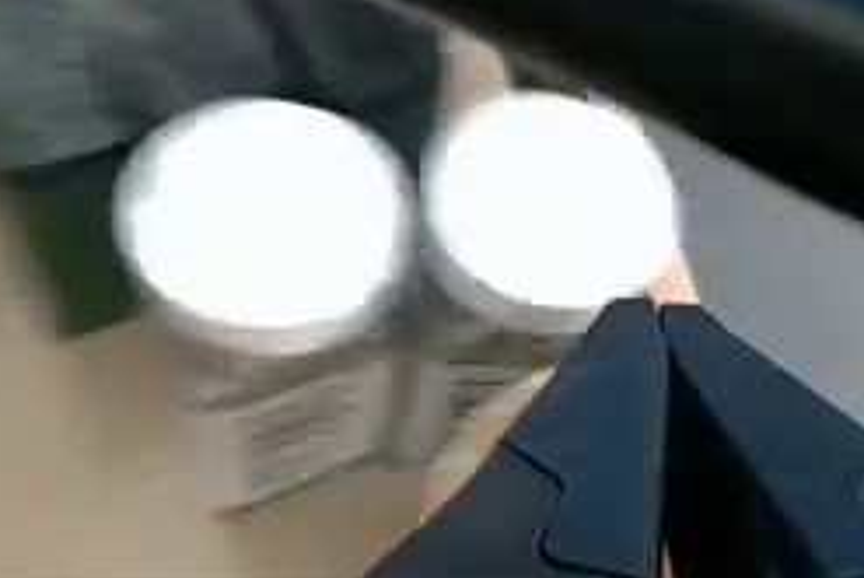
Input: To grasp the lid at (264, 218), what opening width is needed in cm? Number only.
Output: 4.8
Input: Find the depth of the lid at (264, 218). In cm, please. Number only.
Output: 19.0
